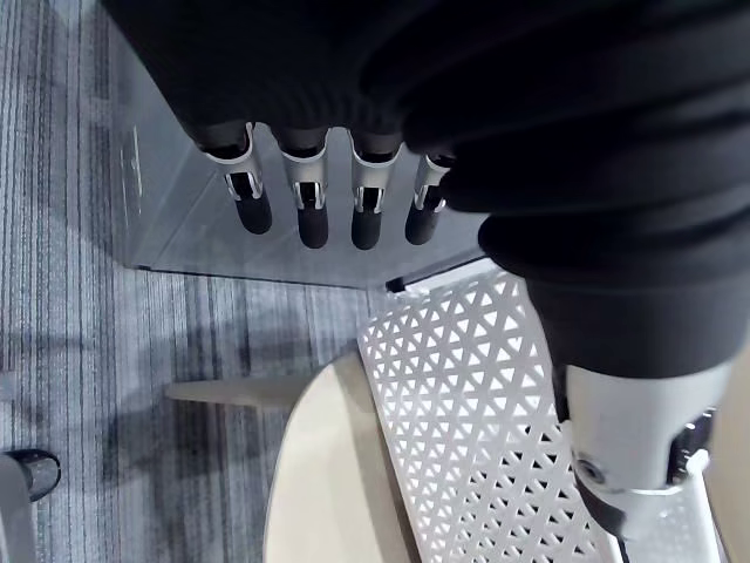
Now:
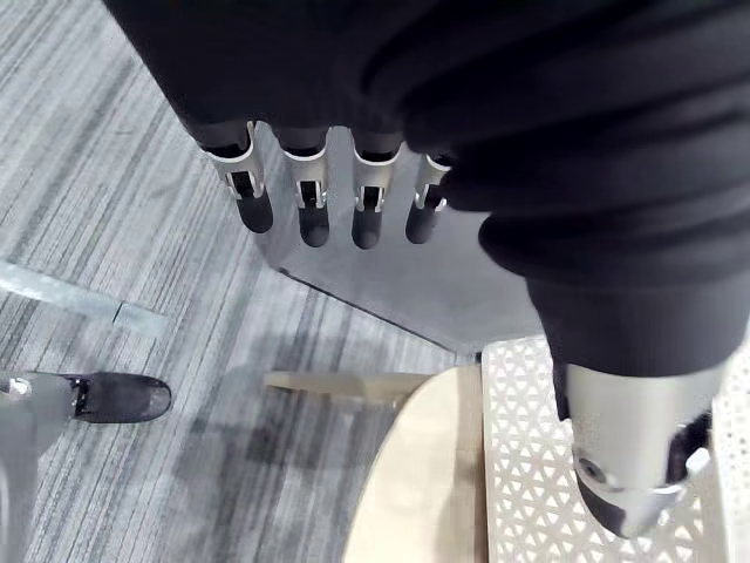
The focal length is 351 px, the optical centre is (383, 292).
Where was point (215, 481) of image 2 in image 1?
[152, 513]
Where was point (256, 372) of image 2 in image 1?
[155, 390]
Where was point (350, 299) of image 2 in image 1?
[237, 273]
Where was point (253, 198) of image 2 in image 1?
on the gripper
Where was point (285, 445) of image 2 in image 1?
[217, 447]
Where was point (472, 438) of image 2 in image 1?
[368, 424]
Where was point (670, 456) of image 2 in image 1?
on the gripper
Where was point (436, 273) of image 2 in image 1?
hidden
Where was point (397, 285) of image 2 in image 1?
[285, 249]
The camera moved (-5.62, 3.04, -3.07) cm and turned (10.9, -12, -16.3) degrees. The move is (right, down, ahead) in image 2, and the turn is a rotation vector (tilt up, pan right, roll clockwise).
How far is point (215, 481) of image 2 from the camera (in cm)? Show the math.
Match in image 1: (152, 513)
Lens distortion: small
Without the rotation = (152, 513) rotated by (-10.9, 12, 16.3) degrees = (166, 513)
Parallax in x = 166 - 215 = -49 px
Pixels from centre = 166 - 383 = -217 px
Depth = (focal length × move right - pixels from centre × move ahead) / parallax = (351 × (-5.62) - (-217) × (-3.07)) / (-49) = (-1972.62 - 666.19) / (-49) = -2638.81 / (-49) = 53.9 cm
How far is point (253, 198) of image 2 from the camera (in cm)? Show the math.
Match in image 1: it moves with the camera, so can't triangulate
Depth by eye ≈ 14.7 cm
